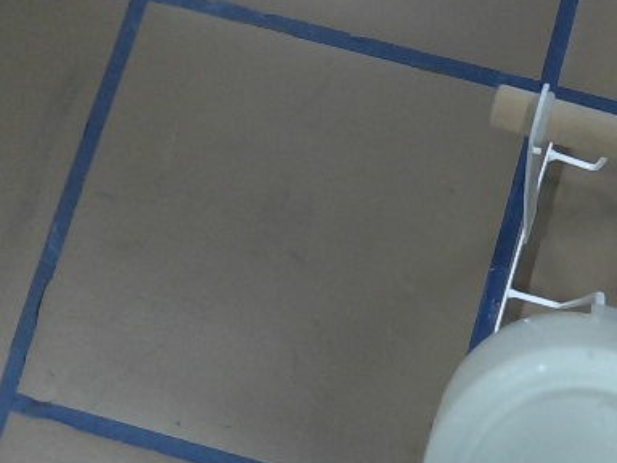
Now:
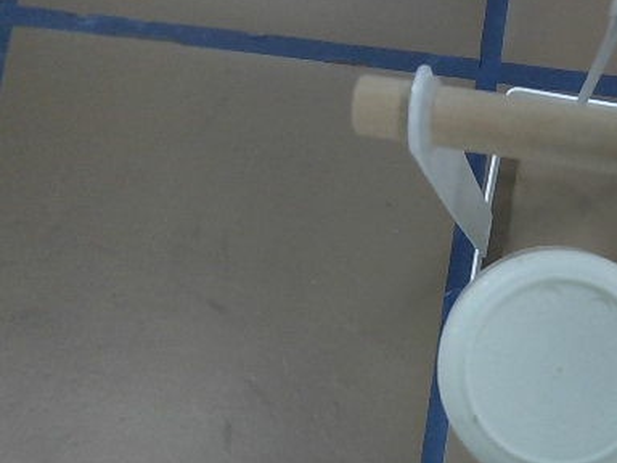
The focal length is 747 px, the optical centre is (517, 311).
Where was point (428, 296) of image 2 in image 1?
[475, 270]
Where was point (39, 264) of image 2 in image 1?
[146, 203]
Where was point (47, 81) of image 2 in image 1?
[172, 50]
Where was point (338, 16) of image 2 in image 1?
[426, 31]
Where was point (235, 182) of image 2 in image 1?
[323, 156]
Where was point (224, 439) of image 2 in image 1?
[288, 368]
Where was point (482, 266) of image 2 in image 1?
[523, 250]
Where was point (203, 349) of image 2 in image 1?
[279, 291]
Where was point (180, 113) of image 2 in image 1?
[284, 92]
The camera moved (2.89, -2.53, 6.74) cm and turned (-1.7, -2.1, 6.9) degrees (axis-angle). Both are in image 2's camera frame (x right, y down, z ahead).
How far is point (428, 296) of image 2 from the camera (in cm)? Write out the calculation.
Match in image 1: (475, 270)
Lens distortion: small
With the camera's turn undone = (475, 270) rotated by (1.7, 2.1, -6.9) degrees = (496, 252)
Disparity in x = 496 - 428 = 68 px
Pixels from centre = 496 - 517 = -21 px
Depth = (focal length * move right - pixels from centre * move ahead) / disparity = (747 * 2.89 - (-21) * 6.74) / 68 = (2158.83 - (-141.54)) / 68 = 2300.37 / 68 = 33.8 cm
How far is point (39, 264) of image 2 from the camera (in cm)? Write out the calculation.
Match in image 1: (146, 203)
Lens distortion: small
With the camera's turn undone = (146, 203) rotated by (1.7, 2.1, -6.9) degrees = (167, 226)
Disparity in x = 167 - 39 = 128 px
Pixels from centre = 167 - 517 = -350 px
Depth = (focal length * move right - pixels from centre * move ahead) / disparity = (747 * 2.89 - (-350) * 6.74) / 128 = (2158.83 - (-2359)) / 128 = 4517.83 / 128 = 35.3 cm
